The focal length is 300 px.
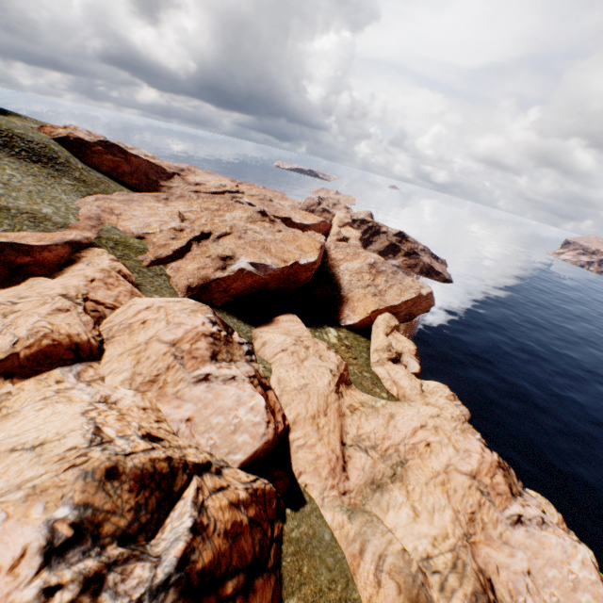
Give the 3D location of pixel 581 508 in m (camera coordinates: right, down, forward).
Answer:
(31.61, 23.32, 34.00)

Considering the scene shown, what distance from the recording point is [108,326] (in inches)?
971

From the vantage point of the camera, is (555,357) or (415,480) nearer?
(415,480)

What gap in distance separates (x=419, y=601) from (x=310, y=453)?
10055 millimetres

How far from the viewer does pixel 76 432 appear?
12.3 metres

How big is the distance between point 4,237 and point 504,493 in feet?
159

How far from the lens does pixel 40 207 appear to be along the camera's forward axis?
37.3 metres

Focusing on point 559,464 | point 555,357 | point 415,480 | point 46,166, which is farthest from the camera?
point 555,357

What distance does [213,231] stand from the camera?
4834 centimetres

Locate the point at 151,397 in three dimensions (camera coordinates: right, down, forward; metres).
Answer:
(-10.13, 6.45, 20.33)

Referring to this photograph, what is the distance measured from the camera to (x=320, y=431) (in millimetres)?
24969

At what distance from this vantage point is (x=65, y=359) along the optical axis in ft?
65.1

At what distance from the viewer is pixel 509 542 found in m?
21.4

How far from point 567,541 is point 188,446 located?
27.5m

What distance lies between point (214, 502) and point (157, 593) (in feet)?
13.9

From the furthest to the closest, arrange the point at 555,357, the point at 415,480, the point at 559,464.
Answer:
the point at 555,357, the point at 559,464, the point at 415,480

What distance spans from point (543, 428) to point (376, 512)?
37.6 m

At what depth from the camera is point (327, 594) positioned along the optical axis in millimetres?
16422

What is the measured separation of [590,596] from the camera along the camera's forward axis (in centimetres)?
2002

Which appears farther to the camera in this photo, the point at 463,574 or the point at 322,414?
the point at 322,414

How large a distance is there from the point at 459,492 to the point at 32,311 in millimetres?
33985

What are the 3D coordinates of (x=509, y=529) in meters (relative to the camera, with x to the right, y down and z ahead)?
(15.08, 16.59, 21.89)

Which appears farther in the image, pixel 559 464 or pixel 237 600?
pixel 559 464
